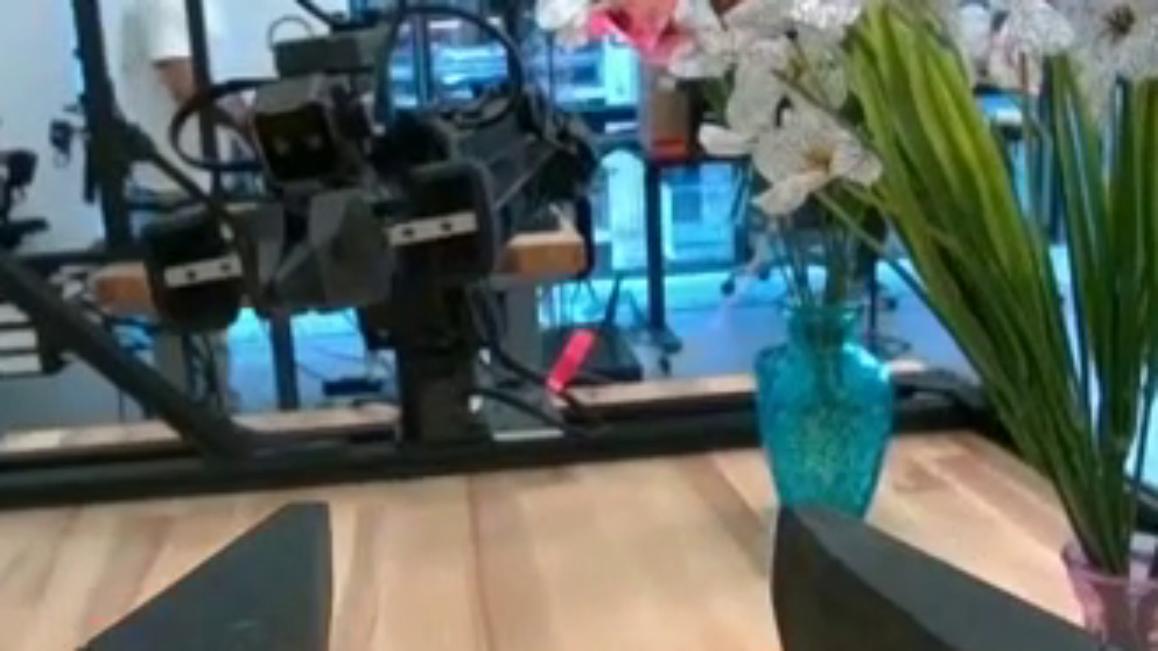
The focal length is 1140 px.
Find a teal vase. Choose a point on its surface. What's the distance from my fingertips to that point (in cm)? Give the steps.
Where the fingertips would meet: pixel (583, 558), depth ≈ 10.9 cm
Teal vase: pixel (823, 379), depth ≈ 61.4 cm
Ahead = object depth − fingertip depth = 61.4 − 10.9 = 50.5 cm
Right of the fingertips ≈ 17.9 cm
Down from the fingertips ≈ -1.1 cm
Total distance = √(ahead² + right² + down²) = √(50.5² + 17.9² + (-1.1)²) = 53.6 cm
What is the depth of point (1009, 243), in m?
0.29
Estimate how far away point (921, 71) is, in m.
0.26
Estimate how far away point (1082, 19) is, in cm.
30.3
